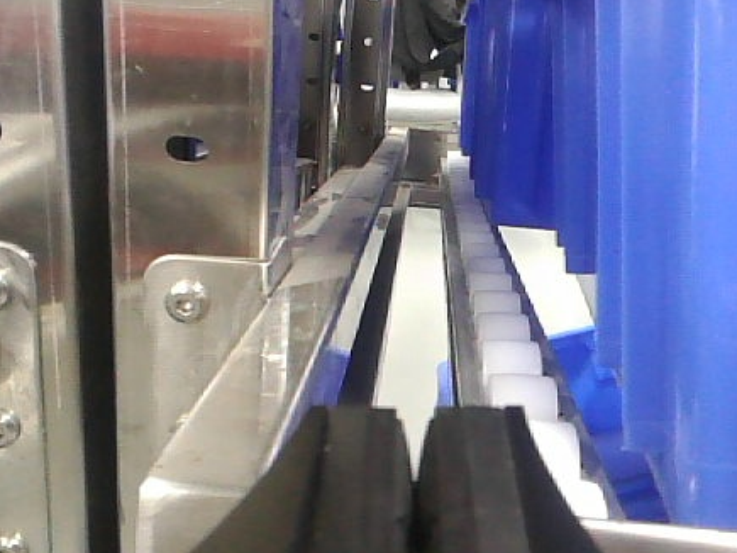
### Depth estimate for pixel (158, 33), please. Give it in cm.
23.3 cm

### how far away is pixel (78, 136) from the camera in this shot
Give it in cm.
24.6 cm

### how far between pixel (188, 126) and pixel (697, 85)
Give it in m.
0.142 m

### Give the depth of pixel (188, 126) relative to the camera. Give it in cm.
24.4 cm

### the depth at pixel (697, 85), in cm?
16.8 cm

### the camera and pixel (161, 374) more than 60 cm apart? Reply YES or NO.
NO

